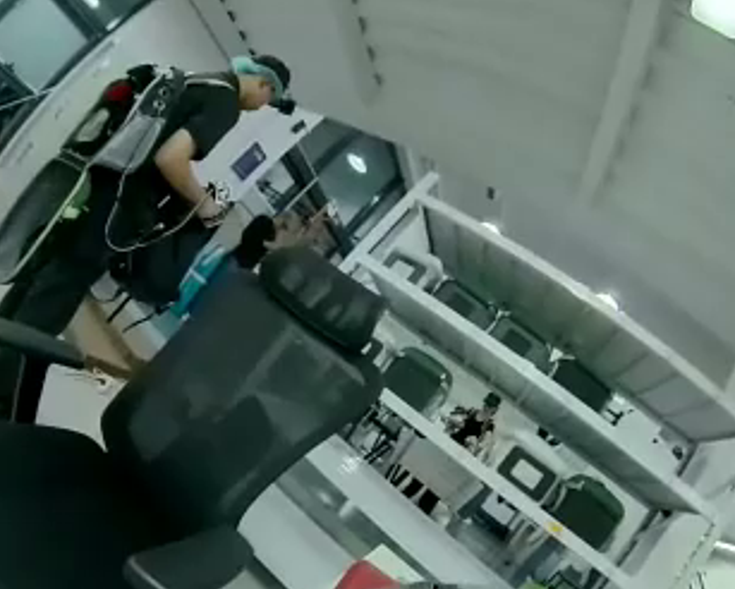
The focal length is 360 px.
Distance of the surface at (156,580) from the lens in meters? 0.29 m
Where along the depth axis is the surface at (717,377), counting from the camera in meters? 1.79 m
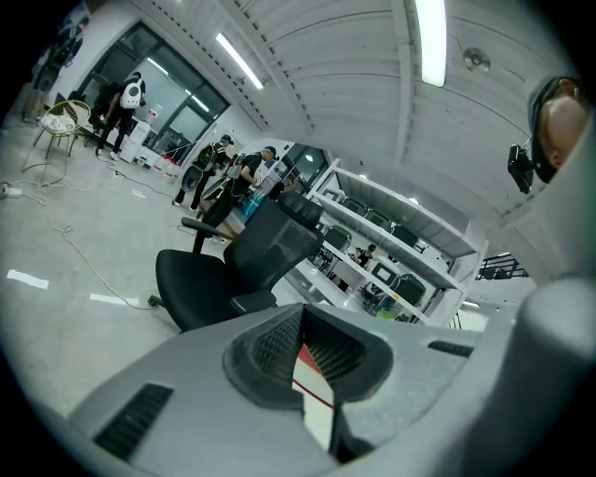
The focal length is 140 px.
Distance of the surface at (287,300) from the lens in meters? 1.70 m
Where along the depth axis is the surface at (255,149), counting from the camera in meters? 3.79 m
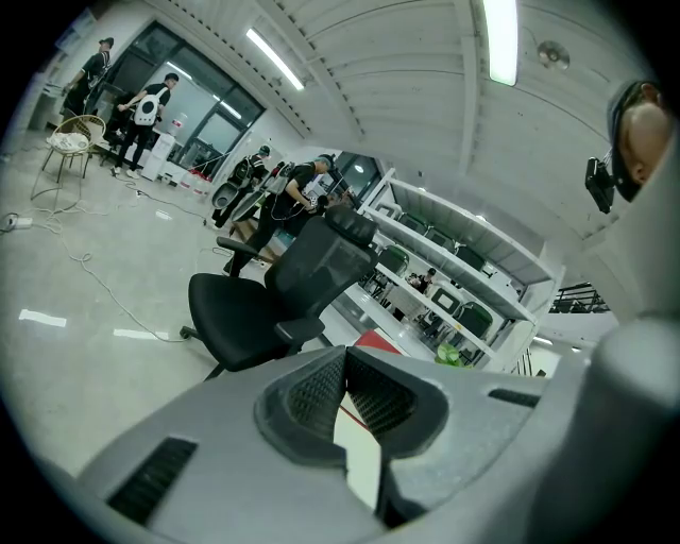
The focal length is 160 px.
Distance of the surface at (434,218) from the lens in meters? 1.66 m
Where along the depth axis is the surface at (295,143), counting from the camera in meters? 3.39 m
